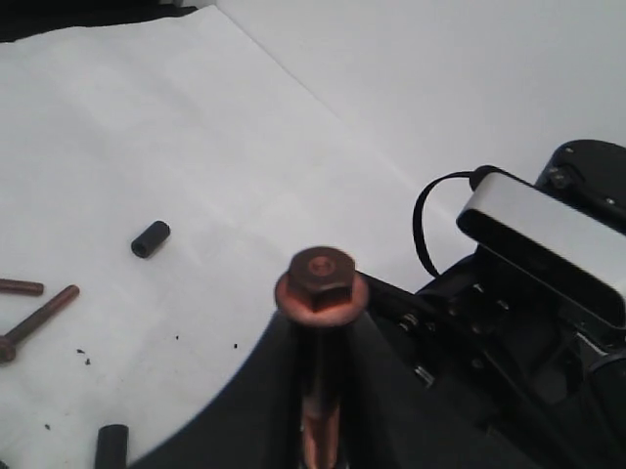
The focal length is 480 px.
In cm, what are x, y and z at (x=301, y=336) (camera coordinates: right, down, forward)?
(-0.2, 2.5, 9.7)

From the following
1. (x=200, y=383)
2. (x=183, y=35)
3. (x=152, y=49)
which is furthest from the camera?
(x=183, y=35)

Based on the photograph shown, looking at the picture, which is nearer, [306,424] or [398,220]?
[306,424]

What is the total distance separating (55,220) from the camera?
390mm

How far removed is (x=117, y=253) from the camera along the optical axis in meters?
0.40

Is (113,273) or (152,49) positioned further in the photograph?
(152,49)

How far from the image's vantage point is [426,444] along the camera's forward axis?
65 mm

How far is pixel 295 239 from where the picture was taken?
0.54 metres

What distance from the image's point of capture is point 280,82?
2.543ft

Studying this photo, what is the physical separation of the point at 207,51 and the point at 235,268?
38.6 centimetres

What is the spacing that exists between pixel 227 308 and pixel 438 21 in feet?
1.60

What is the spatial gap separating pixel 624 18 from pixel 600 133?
14.4 centimetres

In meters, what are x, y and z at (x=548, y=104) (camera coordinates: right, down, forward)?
(0.315, -0.147, 0.655)

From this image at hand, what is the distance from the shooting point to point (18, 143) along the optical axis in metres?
0.42

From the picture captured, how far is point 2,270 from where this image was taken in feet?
1.12

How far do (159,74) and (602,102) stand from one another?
0.56 meters

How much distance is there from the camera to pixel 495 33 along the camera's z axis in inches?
25.32

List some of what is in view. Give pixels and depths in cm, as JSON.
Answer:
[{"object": "copper-coloured flanged hex bolt", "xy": [321, 294], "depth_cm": 9.2}]
